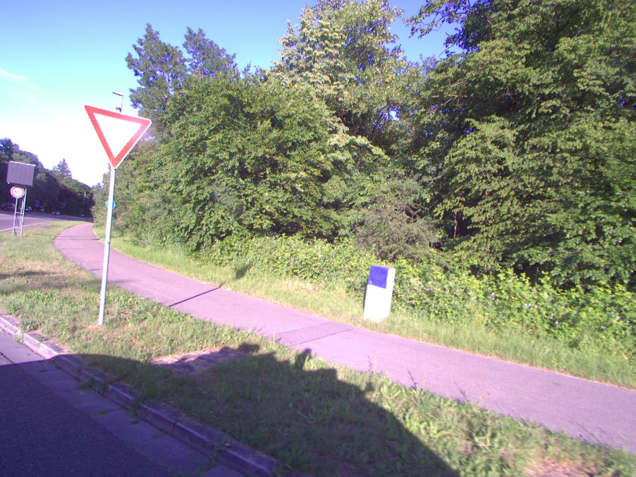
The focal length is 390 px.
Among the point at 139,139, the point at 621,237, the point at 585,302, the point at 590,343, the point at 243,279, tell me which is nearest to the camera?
the point at 139,139

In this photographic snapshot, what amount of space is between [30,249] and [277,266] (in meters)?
9.19

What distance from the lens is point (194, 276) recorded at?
1166 centimetres

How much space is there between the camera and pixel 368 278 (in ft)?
32.9

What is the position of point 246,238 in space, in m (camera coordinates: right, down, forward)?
(-2.58, 0.02, 14.04)

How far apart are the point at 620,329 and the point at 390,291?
161 inches

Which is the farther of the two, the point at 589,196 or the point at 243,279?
the point at 243,279

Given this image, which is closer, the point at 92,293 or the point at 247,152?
the point at 92,293

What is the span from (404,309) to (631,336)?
395 cm

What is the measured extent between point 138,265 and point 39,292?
6679mm

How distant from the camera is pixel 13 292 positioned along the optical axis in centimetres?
683

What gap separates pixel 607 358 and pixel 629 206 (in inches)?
156

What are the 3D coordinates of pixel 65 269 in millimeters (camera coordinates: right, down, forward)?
(-6676, 782, 10275)

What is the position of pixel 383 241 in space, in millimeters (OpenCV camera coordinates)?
(2377, 98, 14216)

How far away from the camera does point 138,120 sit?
17.7 ft

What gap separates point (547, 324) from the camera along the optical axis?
24.2 feet

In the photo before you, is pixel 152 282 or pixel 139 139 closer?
pixel 139 139

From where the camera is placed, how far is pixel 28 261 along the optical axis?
11.0 metres

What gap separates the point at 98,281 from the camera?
348 inches

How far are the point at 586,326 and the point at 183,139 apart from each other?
46.2ft

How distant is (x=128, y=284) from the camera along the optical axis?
9.26 metres

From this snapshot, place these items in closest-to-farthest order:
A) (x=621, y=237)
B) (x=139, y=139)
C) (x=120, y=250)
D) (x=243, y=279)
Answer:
1. (x=139, y=139)
2. (x=621, y=237)
3. (x=243, y=279)
4. (x=120, y=250)

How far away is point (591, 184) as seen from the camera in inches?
412
